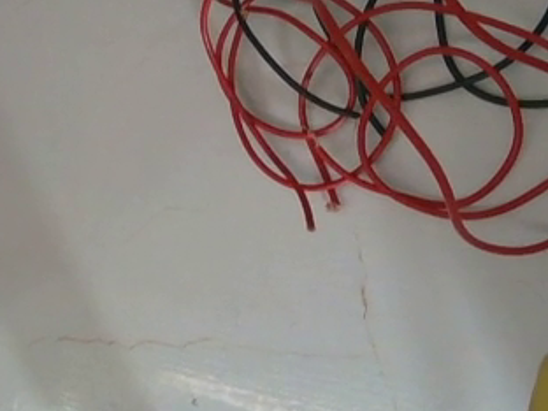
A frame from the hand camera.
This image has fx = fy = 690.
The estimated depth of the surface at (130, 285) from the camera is 352 millimetres.
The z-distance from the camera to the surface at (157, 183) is 344 millimetres.
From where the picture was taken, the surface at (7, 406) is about 387 millimetres away.
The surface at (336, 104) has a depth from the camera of 306 millimetres.
